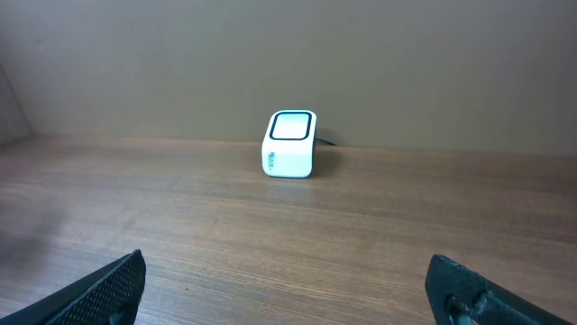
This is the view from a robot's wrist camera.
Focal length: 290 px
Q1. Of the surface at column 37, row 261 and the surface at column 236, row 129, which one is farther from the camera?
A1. surface at column 236, row 129

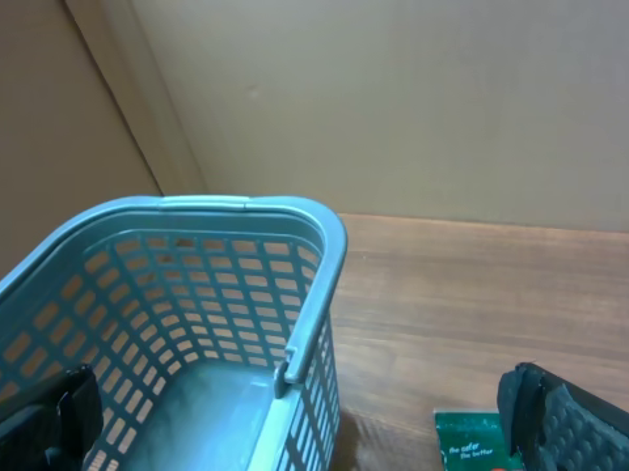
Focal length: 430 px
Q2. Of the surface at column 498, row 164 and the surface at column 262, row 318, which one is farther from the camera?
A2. surface at column 498, row 164

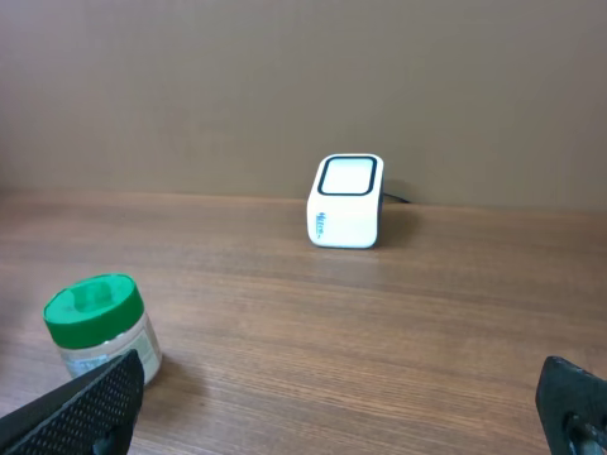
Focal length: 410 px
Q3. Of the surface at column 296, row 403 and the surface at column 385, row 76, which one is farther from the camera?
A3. surface at column 385, row 76

